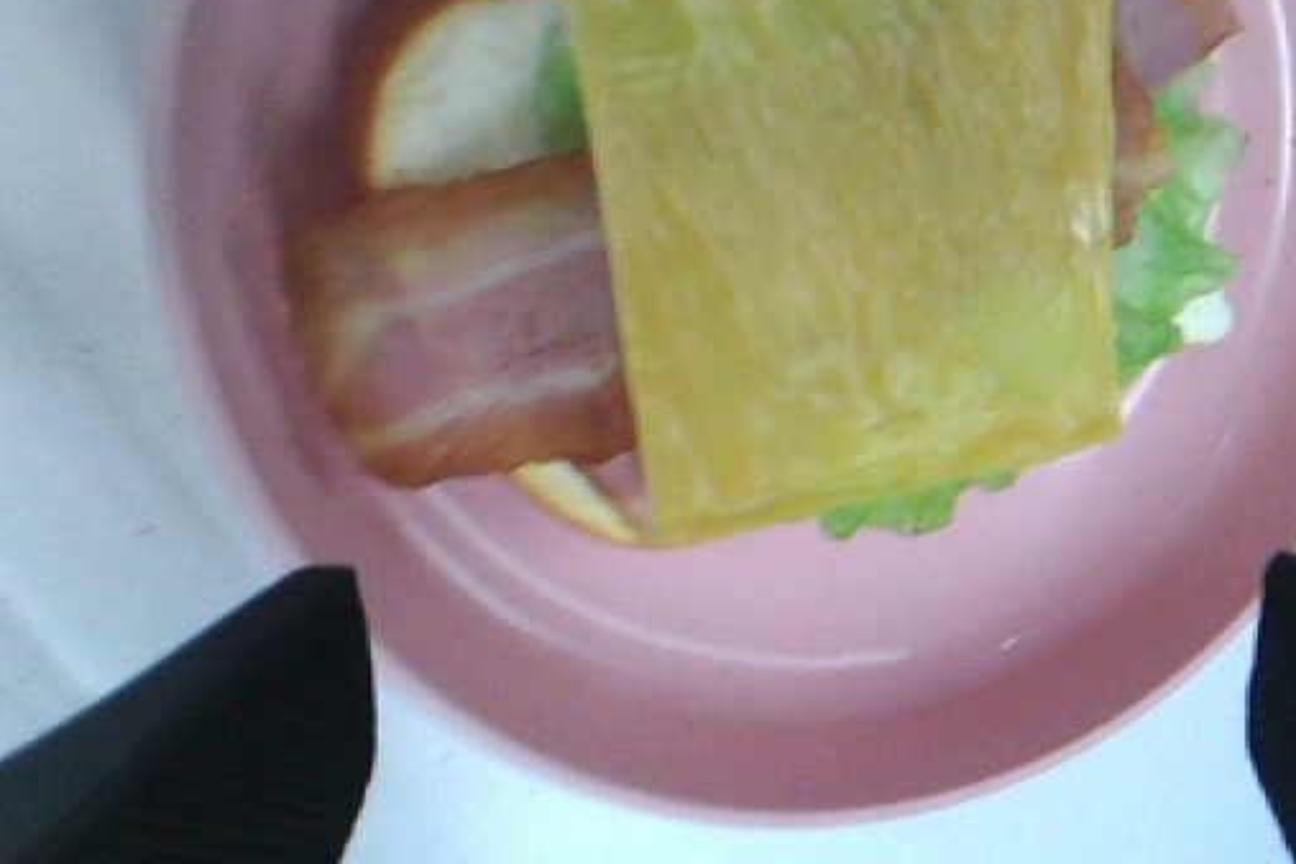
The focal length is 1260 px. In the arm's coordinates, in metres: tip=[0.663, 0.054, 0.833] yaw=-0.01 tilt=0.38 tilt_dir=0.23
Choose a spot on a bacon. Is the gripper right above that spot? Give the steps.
Bacon: pixel (453, 310)
Spot straight below the gripper: (651, 439)
Offset right in the picture ≈ -0.023 m
Offset up in the picture ≈ 0.016 m
Picture right, in the arm's axes = (cos(yaw), sin(yaw)) = (cos(-0.01), sin(-0.01)) = (1.000, -0.010)
Picture up, in the arm's axes = (-sin(yaw), cos(yaw)) = (0.010, 1.000)
Move = offset right * picture right + offset up * picture up = -0.023 * (1.000, -0.010) + 0.016 * (0.010, 1.000) = (-0.023, 0.016) m
New position = tip + move = (0.663, 0.054) + (-0.023, 0.016) = (0.640, 0.070) m
Length of the move = sqrt((-0.023)^2 + 0.016^2) = 0.028 m
Lined up (within 0.02 m)? 0.028 >= 0.02, so no
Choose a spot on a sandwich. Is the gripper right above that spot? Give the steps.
Sandwich: pixel (791, 180)
Spot straight below the gripper: (651, 439)
Offset right in the picture ≈ 0.020 m
Offset up in the picture ≈ 0.035 m
Picture right, in the arm's axes = (cos(yaw), sin(yaw)) = (cos(-0.01), sin(-0.01)) = (1.000, -0.010)
Picture up, in the arm's axes = (-sin(yaw), cos(yaw)) = (0.010, 1.000)
Move = offset right * picture right + offset up * picture up = 0.020 * (1.000, -0.010) + 0.035 * (0.010, 1.000) = (0.020, 0.035) m
New position = tip + move = (0.663, 0.054) + (0.020, 0.035) = (0.683, 0.089) m
Length of the move = sqrt(0.020^2 + 0.035^2) = 0.040 m
Lined up (within 0.02 m)? 0.040 >= 0.02, so no
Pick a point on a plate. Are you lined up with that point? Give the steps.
Plate: pixel (791, 673)
Spot straight below the gripper: (651, 439)
Offset right in the picture ≈ 0.034 m
Offset up in the picture ≈ -0.061 m
Picture right, in the arm's axes = (cos(yaw), sin(yaw)) = (cos(-0.01), sin(-0.01)) = (1.000, -0.010)
Picture up, in the arm's axes = (-sin(yaw), cos(yaw)) = (0.010, 1.000)
Move = offset right * picture right + offset up * picture up = 0.034 * (1.000, -0.010) + (-0.061) * (0.010, 1.000) = (0.033, -0.061) m
New position = tip + move = (0.663, 0.054) + (0.033, -0.061) = (0.696, -0.007) m
Length of the move = sqrt(0.033^2 + (-0.061)^2) = 0.069 m
Lined up (within 0.02 m)? 0.069 >= 0.02, so no
